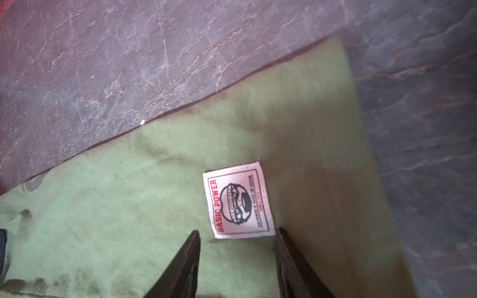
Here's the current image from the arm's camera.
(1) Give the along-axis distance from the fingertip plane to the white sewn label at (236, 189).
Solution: 24mm
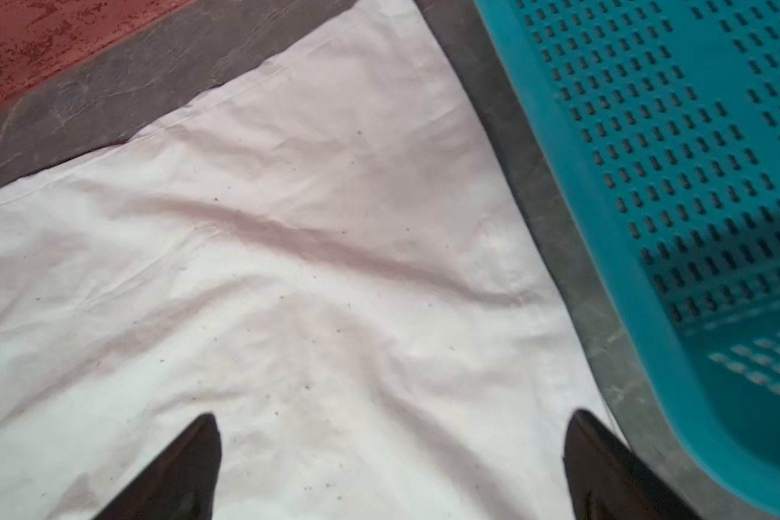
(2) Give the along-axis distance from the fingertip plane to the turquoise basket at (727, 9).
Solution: 212mm
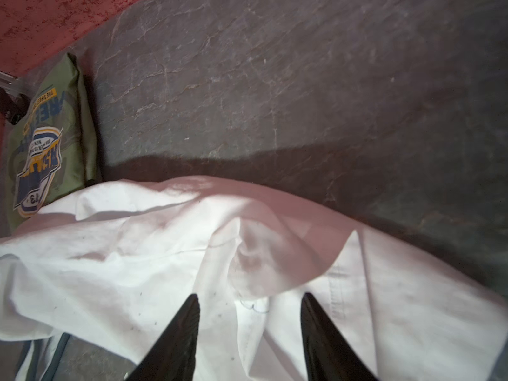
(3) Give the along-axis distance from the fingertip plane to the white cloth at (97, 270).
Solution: 101mm
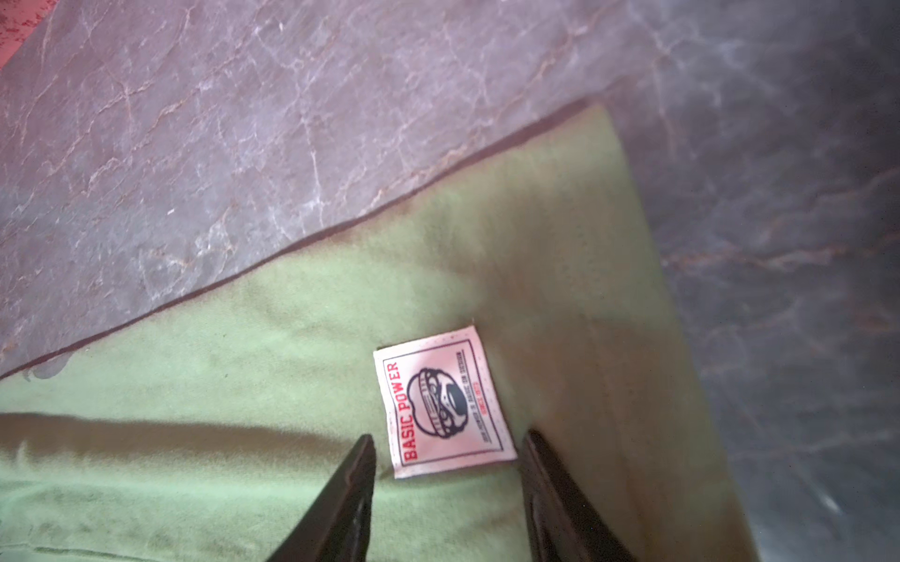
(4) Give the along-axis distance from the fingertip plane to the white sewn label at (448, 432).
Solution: 10mm
